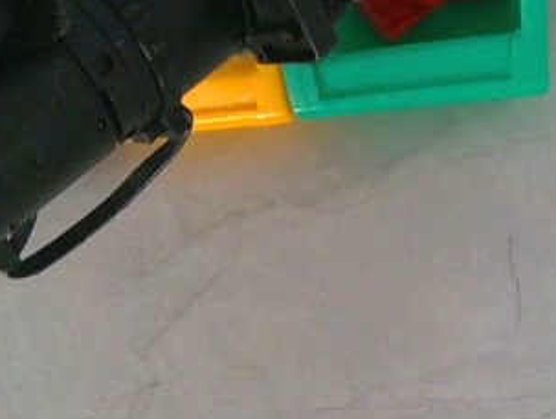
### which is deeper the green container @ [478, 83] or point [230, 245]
point [230, 245]

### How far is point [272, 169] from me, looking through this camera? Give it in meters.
0.389 meters

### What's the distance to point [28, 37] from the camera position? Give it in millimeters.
196 millimeters

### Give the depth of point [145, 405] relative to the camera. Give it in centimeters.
36.8 centimeters

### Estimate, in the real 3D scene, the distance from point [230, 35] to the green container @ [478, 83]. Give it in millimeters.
137 millimeters

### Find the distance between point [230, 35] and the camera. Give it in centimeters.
23.4 centimeters

